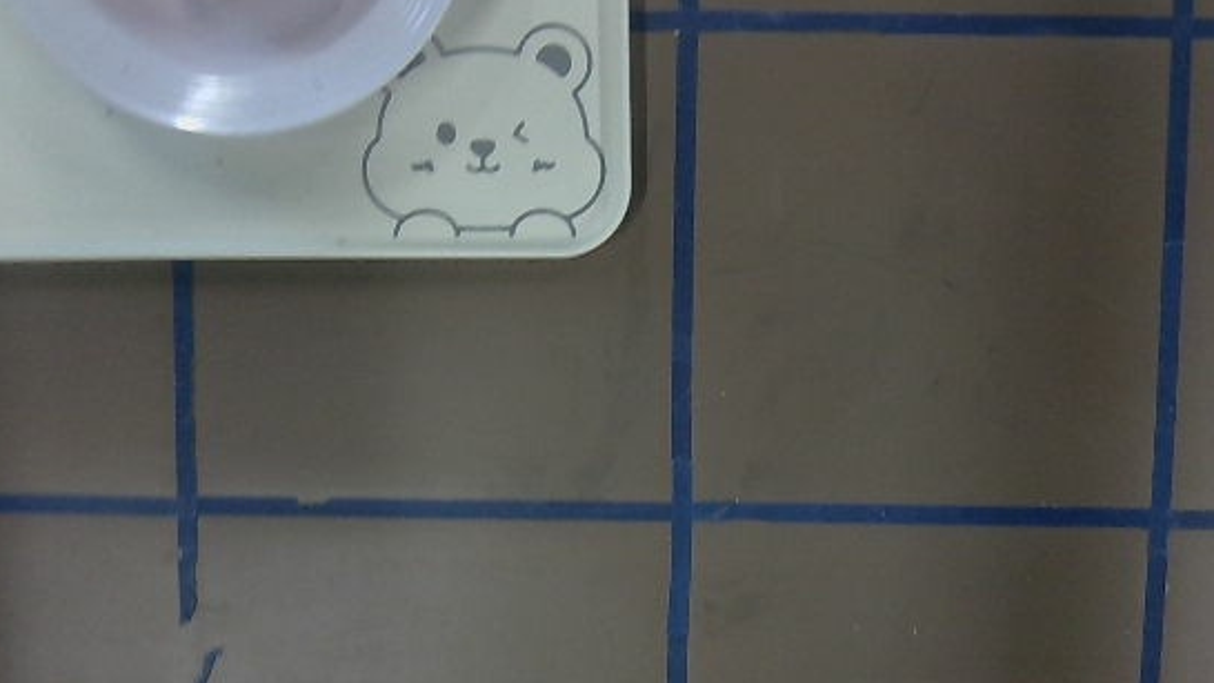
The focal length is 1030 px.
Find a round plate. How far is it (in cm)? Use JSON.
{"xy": [265, 41], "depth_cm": 48.6}
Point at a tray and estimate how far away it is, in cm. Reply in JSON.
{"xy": [516, 87], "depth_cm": 49.1}
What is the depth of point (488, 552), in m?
0.507
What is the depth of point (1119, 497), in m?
0.511
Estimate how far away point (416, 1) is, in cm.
47.4
